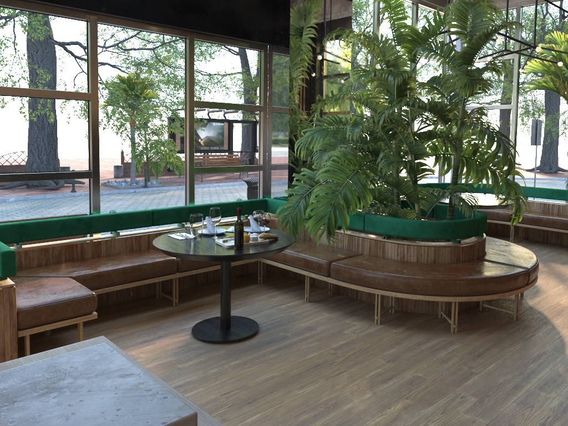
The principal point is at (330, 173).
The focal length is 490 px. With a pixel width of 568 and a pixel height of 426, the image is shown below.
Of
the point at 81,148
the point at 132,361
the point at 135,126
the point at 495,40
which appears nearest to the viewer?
the point at 132,361

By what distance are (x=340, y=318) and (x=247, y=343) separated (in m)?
0.91

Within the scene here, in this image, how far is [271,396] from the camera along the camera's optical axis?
298 centimetres

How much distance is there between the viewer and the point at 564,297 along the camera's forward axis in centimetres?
499

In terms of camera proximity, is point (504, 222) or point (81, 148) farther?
point (504, 222)

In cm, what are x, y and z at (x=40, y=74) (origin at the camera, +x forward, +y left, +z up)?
(415, 245, 83)

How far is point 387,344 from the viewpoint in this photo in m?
3.77

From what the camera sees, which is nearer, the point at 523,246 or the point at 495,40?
the point at 495,40

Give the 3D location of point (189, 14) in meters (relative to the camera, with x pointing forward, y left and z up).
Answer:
(4.93, 1.42, 1.59)

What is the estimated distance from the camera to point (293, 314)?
172 inches

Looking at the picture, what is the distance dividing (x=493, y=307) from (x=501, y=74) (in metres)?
2.38

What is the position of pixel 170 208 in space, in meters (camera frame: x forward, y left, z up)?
(4.86, 1.59, -0.35)

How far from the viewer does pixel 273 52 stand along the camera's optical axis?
5.71 m

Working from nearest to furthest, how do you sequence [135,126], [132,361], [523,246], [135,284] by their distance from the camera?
[132,361] → [135,284] → [135,126] → [523,246]

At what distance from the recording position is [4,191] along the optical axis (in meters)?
4.02

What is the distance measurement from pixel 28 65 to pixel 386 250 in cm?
347

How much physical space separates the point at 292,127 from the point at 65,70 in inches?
91.4

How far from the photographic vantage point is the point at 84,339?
12.3 ft

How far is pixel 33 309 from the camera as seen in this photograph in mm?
3136

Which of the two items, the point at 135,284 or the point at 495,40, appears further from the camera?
the point at 495,40

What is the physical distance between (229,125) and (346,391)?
11.0 feet

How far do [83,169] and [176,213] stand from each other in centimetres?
94

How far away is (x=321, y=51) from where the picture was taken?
587 centimetres
